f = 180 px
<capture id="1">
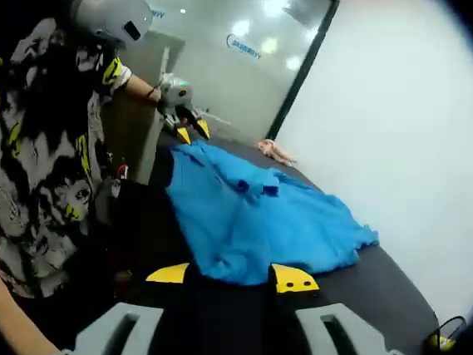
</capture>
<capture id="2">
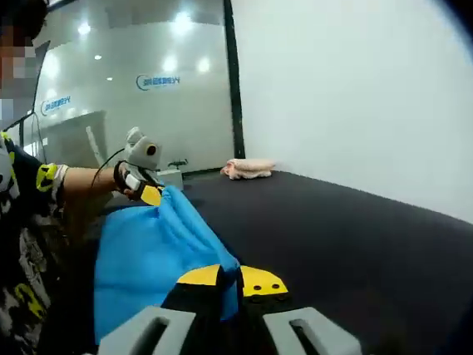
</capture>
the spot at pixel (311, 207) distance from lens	35 cm
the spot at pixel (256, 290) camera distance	8 cm
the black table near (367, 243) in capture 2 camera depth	19 cm
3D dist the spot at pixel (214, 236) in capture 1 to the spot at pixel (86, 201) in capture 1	26 cm
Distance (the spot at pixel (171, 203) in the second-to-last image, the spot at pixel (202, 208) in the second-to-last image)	4 cm
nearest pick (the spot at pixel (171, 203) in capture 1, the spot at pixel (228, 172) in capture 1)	The spot at pixel (171, 203) in capture 1
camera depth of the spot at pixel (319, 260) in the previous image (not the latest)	18 cm
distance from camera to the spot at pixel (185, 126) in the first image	43 cm
